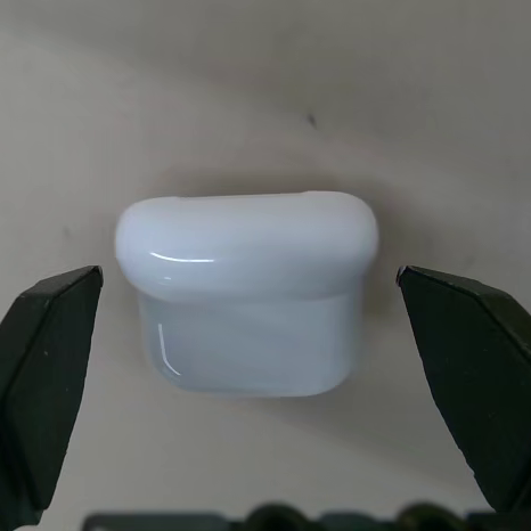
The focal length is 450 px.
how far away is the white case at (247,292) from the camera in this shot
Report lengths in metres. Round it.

About 0.09 m from the camera.

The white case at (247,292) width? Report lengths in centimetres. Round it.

5 cm wide.

